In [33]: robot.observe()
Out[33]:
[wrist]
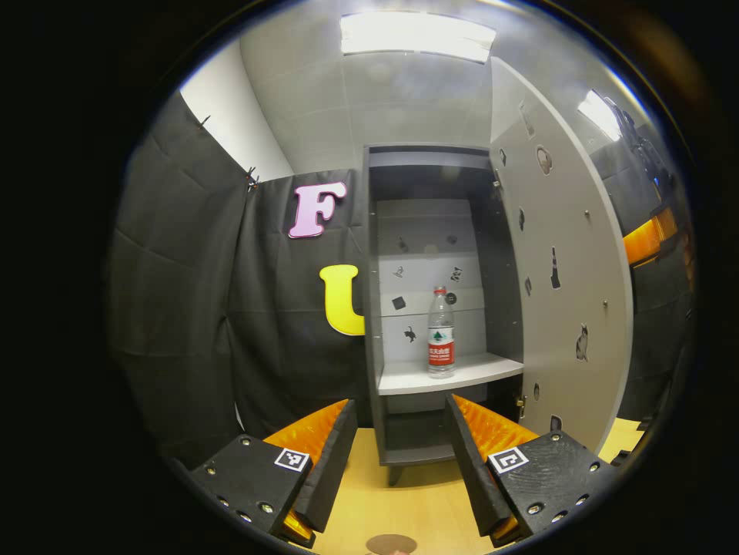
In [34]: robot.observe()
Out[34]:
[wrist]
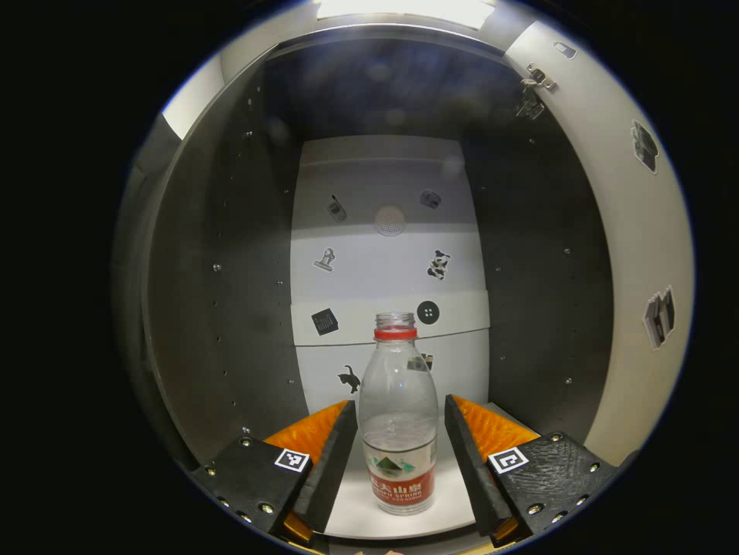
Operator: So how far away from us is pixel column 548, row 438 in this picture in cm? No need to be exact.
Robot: 6 cm.
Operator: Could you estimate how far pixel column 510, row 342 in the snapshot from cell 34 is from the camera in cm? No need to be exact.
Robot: 31 cm.
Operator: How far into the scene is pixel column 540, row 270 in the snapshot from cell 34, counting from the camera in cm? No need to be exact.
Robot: 24 cm.
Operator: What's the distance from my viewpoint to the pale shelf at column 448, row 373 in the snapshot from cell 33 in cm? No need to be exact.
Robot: 47 cm.
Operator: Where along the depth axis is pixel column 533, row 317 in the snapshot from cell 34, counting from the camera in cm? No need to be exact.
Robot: 26 cm.
